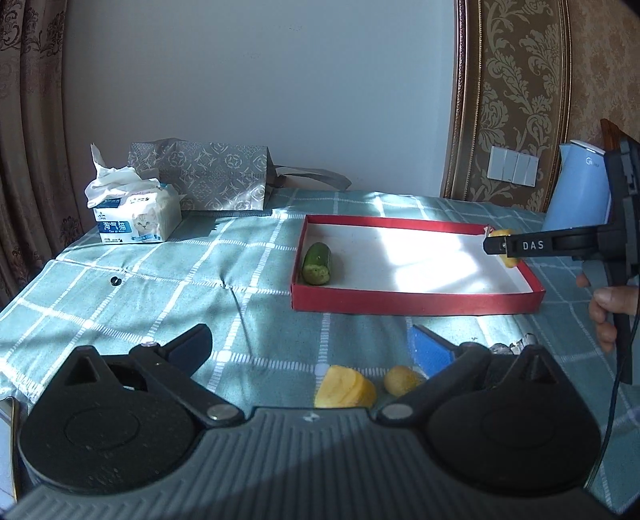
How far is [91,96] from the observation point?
2.303 feet

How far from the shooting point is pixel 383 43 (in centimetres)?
61.2

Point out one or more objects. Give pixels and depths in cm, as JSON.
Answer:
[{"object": "tissue pack", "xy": [134, 218], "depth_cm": 40.3}, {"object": "grey patterned bag", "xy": [212, 176], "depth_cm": 51.6}]

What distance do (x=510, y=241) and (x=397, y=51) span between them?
65.7 cm

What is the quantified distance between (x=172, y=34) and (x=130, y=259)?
695 millimetres

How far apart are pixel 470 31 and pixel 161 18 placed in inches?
33.43

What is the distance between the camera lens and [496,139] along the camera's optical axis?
2.064ft

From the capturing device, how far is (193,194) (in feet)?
1.682

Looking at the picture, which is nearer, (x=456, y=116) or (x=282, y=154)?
(x=456, y=116)

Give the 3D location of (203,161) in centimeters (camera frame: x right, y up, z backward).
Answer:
(-19.4, 16.9, -50.1)

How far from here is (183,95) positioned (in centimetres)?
71.5

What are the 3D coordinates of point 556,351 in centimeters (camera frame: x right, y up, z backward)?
(28.4, -11.3, -24.1)

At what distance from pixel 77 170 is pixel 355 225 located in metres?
1.048

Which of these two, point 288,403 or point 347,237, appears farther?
point 347,237

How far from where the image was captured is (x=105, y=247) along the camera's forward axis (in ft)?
1.387

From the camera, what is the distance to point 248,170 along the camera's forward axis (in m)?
0.514

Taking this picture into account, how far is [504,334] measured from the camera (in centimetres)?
27.5
